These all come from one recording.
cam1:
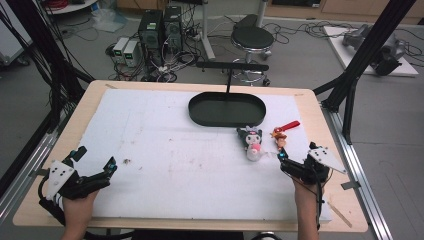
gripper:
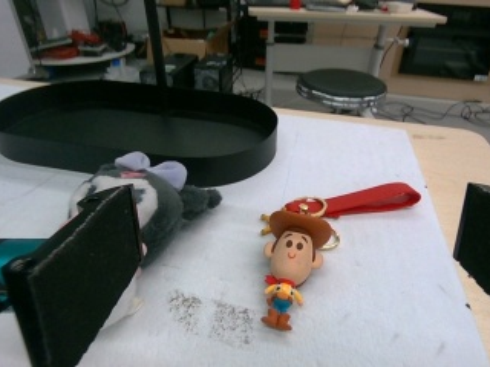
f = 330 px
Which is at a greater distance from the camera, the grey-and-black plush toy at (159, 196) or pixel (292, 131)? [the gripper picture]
pixel (292, 131)

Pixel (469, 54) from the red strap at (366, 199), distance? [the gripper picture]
~259.7 cm

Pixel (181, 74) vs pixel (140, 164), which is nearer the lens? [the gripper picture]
pixel (140, 164)

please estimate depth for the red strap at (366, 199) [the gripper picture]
~25.6 cm

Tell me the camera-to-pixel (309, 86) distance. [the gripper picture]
~112.0 cm

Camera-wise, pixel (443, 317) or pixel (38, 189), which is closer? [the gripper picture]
pixel (443, 317)

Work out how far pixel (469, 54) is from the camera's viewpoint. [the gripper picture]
~220.5 cm

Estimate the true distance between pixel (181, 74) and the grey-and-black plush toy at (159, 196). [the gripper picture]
~155.4 cm

